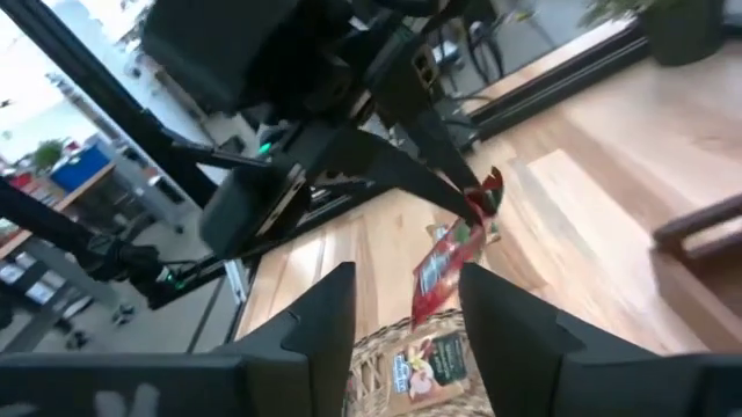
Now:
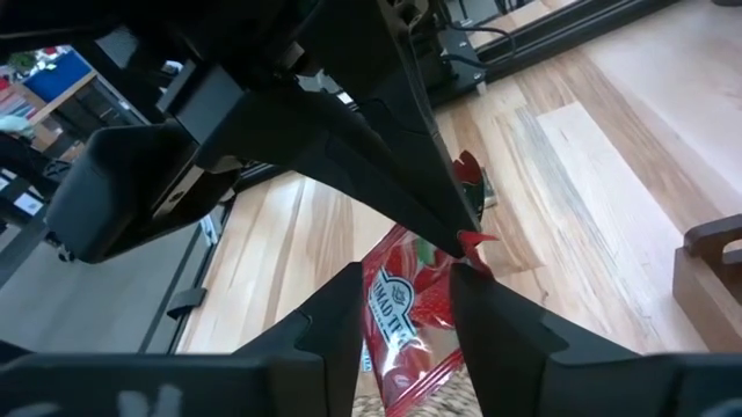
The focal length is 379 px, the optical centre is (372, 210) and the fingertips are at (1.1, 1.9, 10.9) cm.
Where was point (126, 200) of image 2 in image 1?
[257, 208]
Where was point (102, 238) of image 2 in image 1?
[238, 236]
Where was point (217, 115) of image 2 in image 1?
[321, 147]
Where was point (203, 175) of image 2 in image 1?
[292, 199]
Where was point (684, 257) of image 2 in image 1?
[656, 254]
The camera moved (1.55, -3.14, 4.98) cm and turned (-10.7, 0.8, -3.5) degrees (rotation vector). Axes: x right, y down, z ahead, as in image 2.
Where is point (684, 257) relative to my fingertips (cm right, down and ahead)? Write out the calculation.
Same point in image 1: (656, 254)
Lens distortion: small
Corrected for the turn = (656, 254) rotated by (10.7, -0.8, 3.5) degrees = (645, 200)
Shift in y = 200 - 257 = -57 px
Pixels from centre = 200 - 210 = -10 px
Depth = (focal length * move down - pixels from centre * move ahead) / shift = (379 * (-3.14) - (-10) * 4.98) / (-57) = (-1190.06 - (-49.8)) / (-57) = -1140.26 / (-57) = 20.0 cm
Right of the camera: about 16.7 cm
Down from the camera: about 2.5 cm
Offset = (right, down, depth) - fingertips = (16.7, 2.5, 20.0) - (1.1, 1.9, 10.9) = (15.6, 0.6, 9.1) cm
Would the fingertips close on that exact spot? no
